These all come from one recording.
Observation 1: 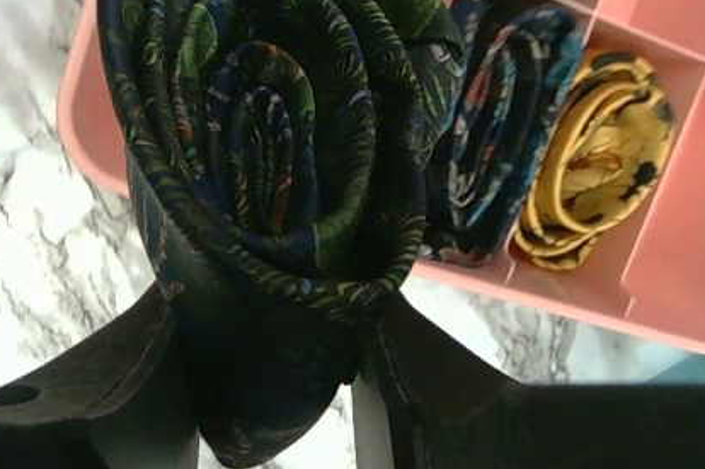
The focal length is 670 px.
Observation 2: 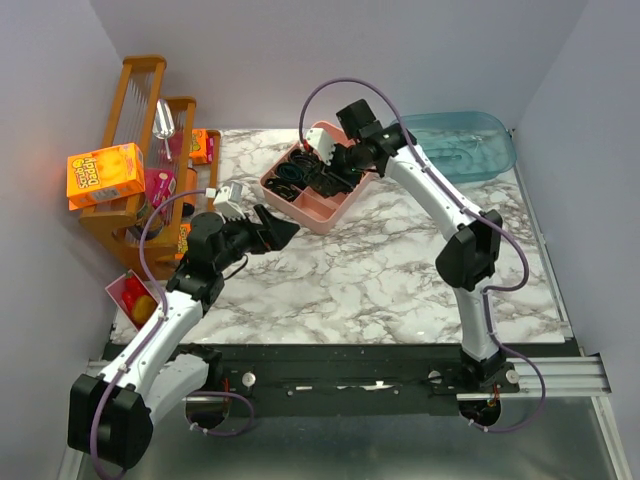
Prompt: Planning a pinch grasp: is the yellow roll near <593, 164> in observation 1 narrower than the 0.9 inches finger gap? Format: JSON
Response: {"estimate": false}

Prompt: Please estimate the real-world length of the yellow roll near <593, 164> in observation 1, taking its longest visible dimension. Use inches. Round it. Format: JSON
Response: {"estimate_in": 4}

